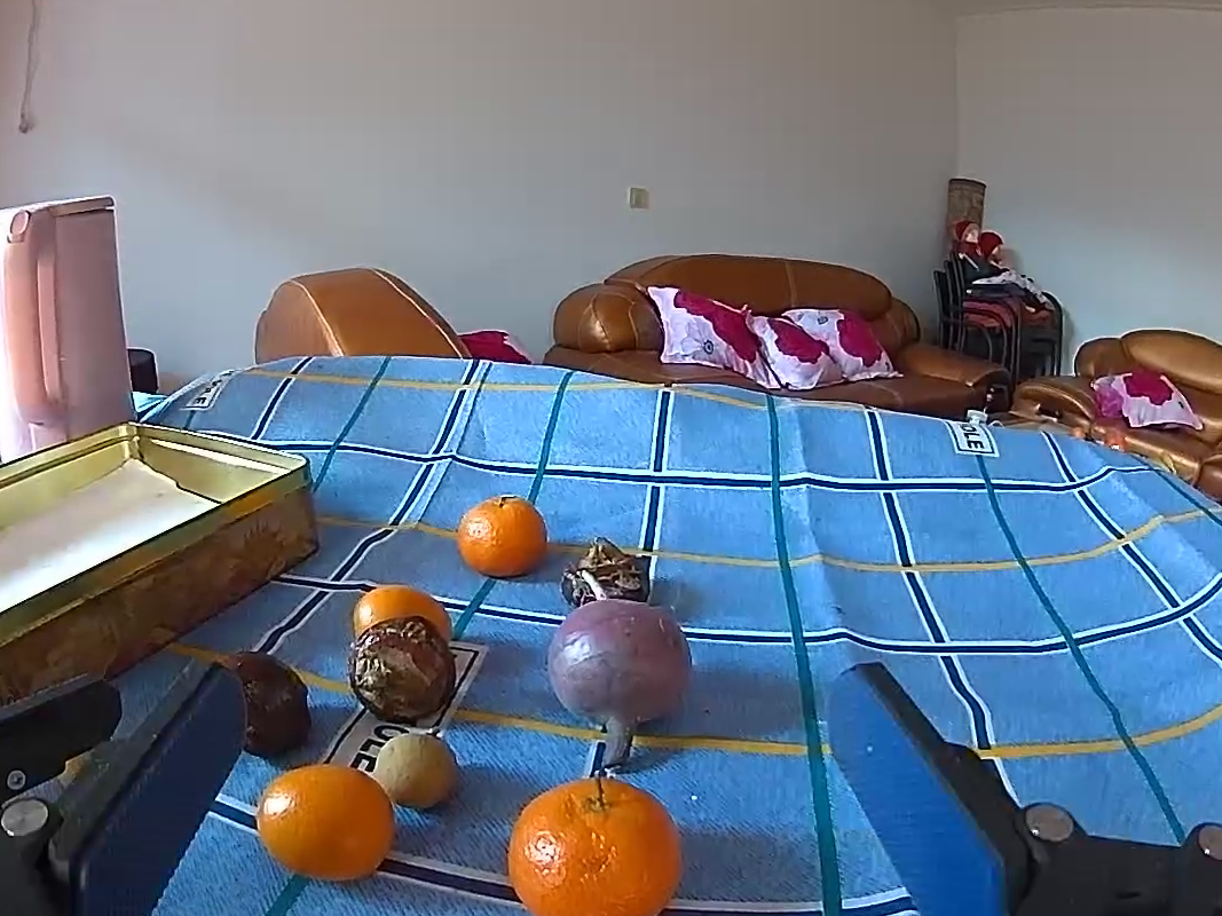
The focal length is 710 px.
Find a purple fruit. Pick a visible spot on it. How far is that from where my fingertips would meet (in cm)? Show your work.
Where the fingertips would meet: at (541, 658), depth ~ 12.9 cm
Purple fruit: at (619, 660), depth ~ 23.4 cm
Ahead = object depth - fingertip depth = 23.4 - 12.9 = 10.5 cm
Right of the fingertips ~ 2.7 cm
Down from the fingertips ~ 3.1 cm
Total distance = sqrt(ahead**2 + right**2 + down**2) = sqrt(10.5**2 + 2.7**2 + 3.1**2) = 11.3 cm
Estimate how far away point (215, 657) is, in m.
0.29
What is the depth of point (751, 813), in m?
0.21
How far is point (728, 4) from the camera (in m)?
2.79
